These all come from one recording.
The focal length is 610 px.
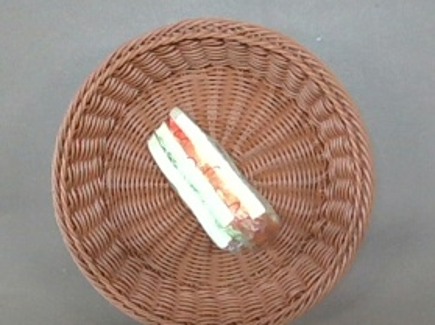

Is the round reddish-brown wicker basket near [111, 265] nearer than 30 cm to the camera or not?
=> no
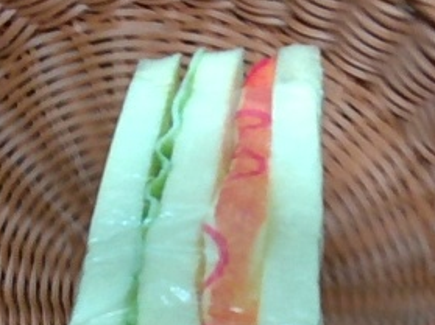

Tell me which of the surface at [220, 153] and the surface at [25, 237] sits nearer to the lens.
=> the surface at [220, 153]
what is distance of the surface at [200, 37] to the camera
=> 22.8 cm
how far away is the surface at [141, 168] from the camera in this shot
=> 13.8 cm
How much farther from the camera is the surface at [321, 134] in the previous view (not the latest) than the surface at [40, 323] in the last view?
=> 33.7 cm
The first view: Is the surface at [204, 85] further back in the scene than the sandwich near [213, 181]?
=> yes
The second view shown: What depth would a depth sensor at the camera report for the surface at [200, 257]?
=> 12.1 cm
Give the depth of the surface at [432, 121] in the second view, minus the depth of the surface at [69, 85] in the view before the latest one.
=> -39.9 cm
